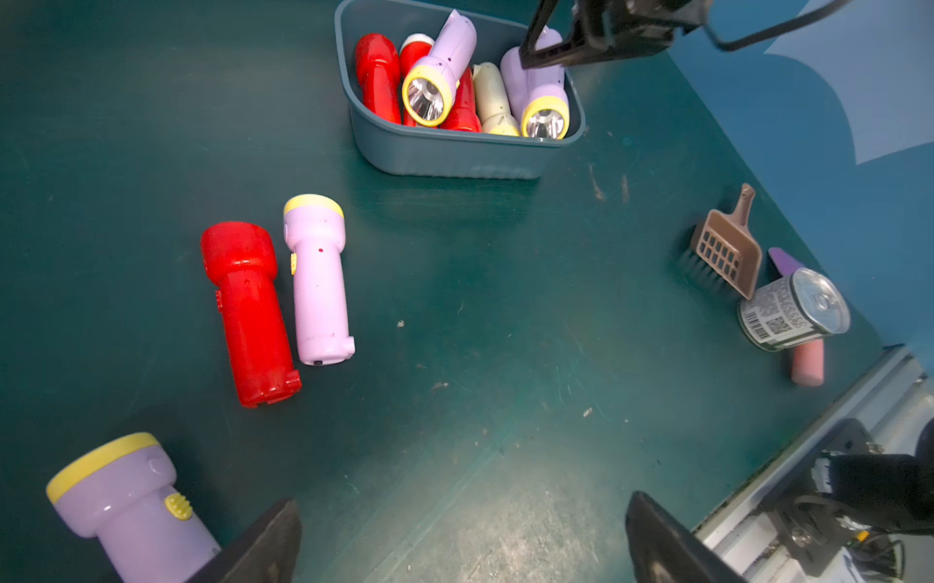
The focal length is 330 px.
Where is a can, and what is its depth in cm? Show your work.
Pixel: (796, 310)
Edges: (783, 277), (801, 343)
Apparent span = √((801 − 783)² + (343 − 277)²) = 68 px
Actual span ≈ 7.0 cm
Distance from the camera = focal length × actual span ÷ apparent span = 330 × 7.0 ÷ 68 = 34.0 cm
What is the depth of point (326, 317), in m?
0.228
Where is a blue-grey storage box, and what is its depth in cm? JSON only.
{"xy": [404, 150], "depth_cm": 29.7}
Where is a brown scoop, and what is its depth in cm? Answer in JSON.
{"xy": [725, 244], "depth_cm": 41.4}
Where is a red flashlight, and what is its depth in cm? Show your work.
Pixel: (238, 251)
Edges: (231, 222), (269, 404)
Apparent span = √((269 − 231)² + (404 − 222)²) = 186 px
Actual span ≈ 11.8 cm
Distance from the camera = focal length × actual span ÷ apparent span = 330 × 11.8 ÷ 186 = 20.9 cm
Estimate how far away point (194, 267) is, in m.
0.247
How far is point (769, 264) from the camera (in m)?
0.442
